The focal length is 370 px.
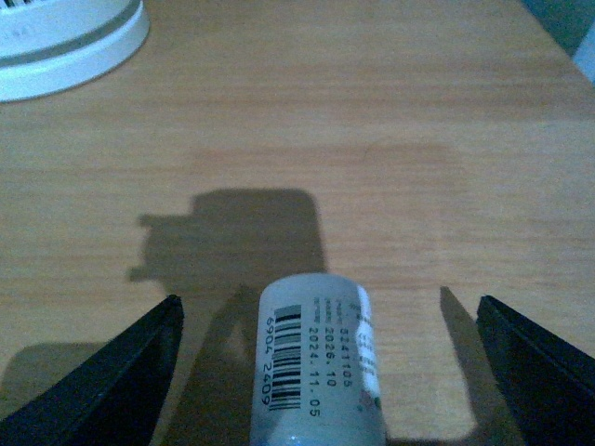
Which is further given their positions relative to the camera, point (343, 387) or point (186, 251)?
point (186, 251)

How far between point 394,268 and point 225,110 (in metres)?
0.11

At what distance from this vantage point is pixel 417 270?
12.4 cm

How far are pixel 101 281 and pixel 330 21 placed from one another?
7.89 inches

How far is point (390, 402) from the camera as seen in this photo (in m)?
0.10

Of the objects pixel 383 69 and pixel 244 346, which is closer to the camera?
pixel 244 346

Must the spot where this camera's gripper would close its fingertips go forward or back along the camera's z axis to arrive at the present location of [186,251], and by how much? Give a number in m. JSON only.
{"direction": "forward", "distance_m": 0.028}

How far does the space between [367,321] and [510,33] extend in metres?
0.22

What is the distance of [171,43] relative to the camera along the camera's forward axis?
21.4cm

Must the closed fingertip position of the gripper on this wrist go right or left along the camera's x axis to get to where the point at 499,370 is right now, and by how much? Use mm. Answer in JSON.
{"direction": "right", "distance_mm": 44}

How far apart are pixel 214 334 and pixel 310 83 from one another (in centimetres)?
13.5

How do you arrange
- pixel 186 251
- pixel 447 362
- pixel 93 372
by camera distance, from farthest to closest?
pixel 186 251 → pixel 447 362 → pixel 93 372

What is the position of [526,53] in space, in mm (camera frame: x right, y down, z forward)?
(130, -99, 208)

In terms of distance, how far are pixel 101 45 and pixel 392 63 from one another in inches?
6.04

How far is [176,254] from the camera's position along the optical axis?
12.8 cm

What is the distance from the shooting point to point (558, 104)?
0.18m

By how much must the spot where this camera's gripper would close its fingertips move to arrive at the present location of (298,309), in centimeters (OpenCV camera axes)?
(-0.8, -0.2, -1.0)

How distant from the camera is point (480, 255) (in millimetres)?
128

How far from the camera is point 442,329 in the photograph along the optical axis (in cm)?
11.2

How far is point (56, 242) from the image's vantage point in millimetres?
131

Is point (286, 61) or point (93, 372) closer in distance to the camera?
point (93, 372)

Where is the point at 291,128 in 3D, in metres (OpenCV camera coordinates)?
(-0.003, -0.045, 0.167)

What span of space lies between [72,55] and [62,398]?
0.589ft

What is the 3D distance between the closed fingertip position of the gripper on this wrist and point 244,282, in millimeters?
33

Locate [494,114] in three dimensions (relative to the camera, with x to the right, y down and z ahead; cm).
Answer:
(9.3, -5.3, 17.4)

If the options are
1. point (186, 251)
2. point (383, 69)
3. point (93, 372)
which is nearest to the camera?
point (93, 372)

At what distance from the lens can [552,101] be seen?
18.0cm
